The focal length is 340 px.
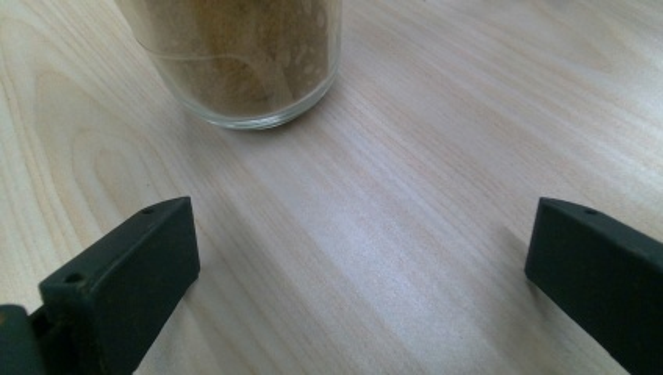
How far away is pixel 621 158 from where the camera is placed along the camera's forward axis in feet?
0.431

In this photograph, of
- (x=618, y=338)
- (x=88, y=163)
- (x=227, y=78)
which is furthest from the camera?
(x=88, y=163)

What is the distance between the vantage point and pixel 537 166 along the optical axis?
0.130 meters

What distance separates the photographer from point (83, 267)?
57 millimetres

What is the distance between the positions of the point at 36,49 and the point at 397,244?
19.1cm

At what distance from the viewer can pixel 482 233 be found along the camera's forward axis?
0.117m

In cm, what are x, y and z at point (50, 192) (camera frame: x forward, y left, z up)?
(12.4, 10.3, -0.2)

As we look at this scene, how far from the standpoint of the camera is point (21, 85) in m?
0.151

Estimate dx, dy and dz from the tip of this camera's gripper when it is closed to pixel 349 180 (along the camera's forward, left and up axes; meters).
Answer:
(0.014, 0.002, 0.009)

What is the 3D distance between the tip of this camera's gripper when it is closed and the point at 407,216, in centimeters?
2.0

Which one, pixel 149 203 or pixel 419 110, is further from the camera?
pixel 419 110

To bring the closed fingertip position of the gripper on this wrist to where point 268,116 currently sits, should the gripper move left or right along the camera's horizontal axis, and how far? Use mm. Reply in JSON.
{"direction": "left", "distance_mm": 32}

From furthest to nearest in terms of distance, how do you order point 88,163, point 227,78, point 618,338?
point 88,163, point 227,78, point 618,338

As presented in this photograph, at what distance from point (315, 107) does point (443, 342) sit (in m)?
0.099

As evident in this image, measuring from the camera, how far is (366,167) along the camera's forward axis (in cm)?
12.9

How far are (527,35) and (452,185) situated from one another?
98mm

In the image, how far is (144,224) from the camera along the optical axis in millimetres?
71

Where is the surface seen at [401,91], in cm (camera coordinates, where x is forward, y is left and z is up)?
(14.8, -3.0, 4.2)

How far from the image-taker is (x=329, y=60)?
0.407 ft

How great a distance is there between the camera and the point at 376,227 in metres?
0.118

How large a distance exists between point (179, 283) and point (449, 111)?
0.119m

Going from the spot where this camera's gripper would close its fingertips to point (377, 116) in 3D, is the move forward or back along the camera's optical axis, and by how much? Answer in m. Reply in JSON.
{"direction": "forward", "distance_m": 0.029}

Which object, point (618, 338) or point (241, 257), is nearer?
point (618, 338)

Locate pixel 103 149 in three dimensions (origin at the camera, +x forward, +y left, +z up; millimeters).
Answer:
(133, 89, 15)

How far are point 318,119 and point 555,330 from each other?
10.9cm

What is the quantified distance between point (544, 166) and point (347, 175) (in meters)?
0.076

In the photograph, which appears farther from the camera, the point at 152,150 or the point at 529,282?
the point at 152,150
